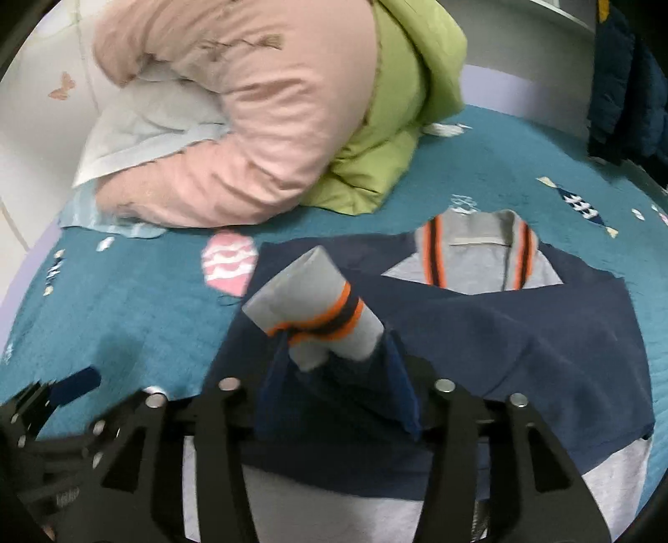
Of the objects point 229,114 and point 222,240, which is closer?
point 229,114

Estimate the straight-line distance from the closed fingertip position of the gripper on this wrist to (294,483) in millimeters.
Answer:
129

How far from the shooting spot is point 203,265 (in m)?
0.313

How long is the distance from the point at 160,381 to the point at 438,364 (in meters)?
0.277

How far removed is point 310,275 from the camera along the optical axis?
111 mm

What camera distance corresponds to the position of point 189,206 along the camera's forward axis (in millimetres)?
287

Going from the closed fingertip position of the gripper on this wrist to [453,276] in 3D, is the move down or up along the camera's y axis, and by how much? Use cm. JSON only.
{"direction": "up", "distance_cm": 3.2}

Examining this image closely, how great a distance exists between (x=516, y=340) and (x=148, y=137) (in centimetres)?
53.1

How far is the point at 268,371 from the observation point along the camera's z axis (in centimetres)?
8.9

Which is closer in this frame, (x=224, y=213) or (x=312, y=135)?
(x=312, y=135)

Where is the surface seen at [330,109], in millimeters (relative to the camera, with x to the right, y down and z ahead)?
(-4, -160, 217)

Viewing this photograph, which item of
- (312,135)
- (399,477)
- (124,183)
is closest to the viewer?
(399,477)

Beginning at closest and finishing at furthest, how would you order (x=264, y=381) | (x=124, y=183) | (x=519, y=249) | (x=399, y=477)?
(x=264, y=381)
(x=399, y=477)
(x=519, y=249)
(x=124, y=183)

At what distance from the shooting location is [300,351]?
13.2 centimetres

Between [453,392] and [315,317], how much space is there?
2.68 inches

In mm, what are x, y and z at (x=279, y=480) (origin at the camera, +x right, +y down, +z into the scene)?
(-41, 160, 147)

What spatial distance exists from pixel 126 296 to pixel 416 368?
40.4 centimetres

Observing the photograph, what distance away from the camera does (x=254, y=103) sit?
20.2cm

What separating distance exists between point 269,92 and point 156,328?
0.957 ft

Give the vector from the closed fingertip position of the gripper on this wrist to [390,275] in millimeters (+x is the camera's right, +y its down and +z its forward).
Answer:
(57, -34, 133)

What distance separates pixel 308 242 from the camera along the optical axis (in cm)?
30.5

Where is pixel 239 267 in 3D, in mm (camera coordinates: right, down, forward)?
(-117, -6, 303)

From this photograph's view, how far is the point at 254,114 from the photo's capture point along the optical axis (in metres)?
0.209

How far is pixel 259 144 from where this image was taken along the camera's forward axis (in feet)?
0.742

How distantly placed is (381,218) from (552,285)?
23.8 cm

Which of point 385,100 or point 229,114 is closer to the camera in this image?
point 229,114

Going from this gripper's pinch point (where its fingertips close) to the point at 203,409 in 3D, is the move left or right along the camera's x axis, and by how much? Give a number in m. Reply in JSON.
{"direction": "left", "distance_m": 0.041}
